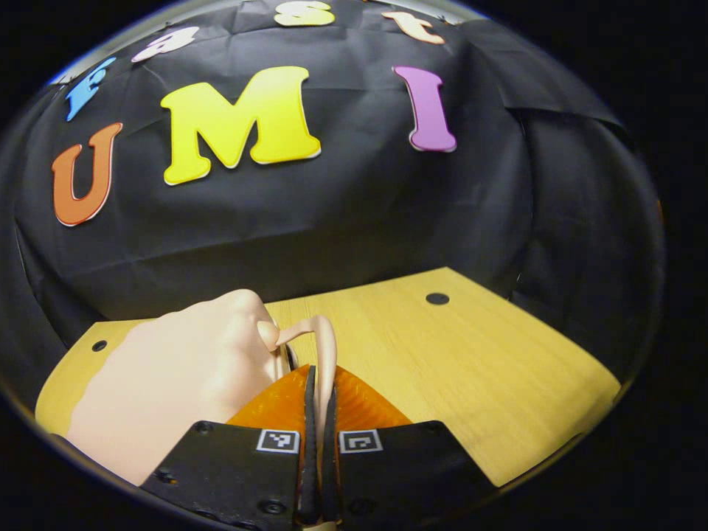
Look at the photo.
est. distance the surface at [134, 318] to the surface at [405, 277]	69.1 cm
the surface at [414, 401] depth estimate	23.2 cm
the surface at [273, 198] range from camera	39.8 cm
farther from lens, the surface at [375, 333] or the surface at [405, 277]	the surface at [405, 277]
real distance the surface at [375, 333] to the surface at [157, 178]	53.0 cm
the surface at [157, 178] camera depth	30.4 cm
